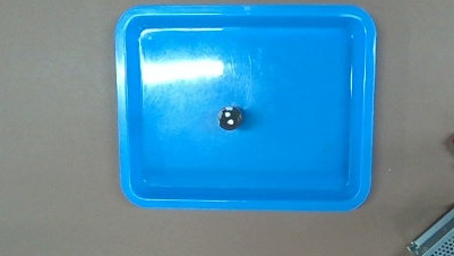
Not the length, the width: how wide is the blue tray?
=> 0.331 m.
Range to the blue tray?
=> 0.587 m.
